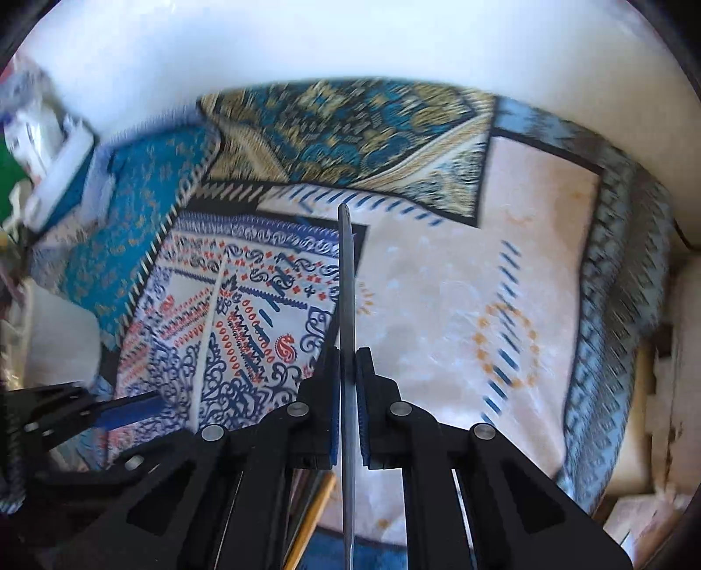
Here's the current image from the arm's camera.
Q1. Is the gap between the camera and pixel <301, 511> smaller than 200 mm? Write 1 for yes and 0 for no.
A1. 1

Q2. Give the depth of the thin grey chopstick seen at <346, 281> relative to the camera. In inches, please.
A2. 5.0 in.

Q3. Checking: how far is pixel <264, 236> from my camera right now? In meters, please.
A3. 0.178 m.

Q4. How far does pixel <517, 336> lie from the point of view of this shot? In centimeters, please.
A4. 13.3 cm.

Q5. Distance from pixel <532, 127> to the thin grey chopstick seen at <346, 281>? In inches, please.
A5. 6.4 in.

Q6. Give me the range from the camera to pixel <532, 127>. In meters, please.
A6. 0.123 m.

